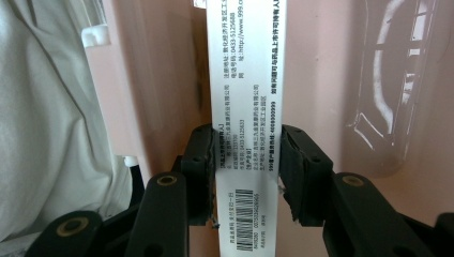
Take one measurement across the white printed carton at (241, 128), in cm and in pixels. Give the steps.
Physical size ≈ 2.3 cm
Edge pixels: (213, 128), (281, 128)
Size in the image = 281 - 213 = 68 px
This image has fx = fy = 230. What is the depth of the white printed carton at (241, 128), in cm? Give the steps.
Depth = focal length · physical size / size in the image = 230 · 2.3 / 68 = 7.8 cm
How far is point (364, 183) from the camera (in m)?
0.067
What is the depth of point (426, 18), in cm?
15.2
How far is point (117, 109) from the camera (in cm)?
6.7
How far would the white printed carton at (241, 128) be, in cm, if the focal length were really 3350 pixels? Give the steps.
Depth = focal length · physical size / size in the image = 3350 · 2.3 / 68 = 113.3 cm
